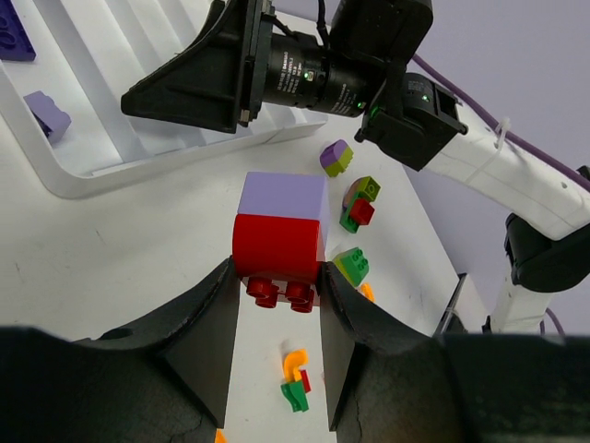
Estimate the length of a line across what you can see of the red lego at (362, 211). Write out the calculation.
Real span: about 3.9 cm
Opposite edges: (357, 223), (367, 201)
Span in pixels = sqrt((367 - 357)^2 + (223 - 201)^2) = 24 px
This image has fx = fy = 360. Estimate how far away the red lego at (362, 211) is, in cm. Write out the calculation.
Depth = focal length * real span / span in pixels = 360 * 3.9 / 24 = 58.5 cm
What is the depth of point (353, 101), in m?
0.320
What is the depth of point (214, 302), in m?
0.098
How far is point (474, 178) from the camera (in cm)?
35.2
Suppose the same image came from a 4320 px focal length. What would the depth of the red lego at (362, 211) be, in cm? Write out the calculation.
Depth = focal length * real span / span in pixels = 4320 * 3.9 / 24 = 702.0 cm
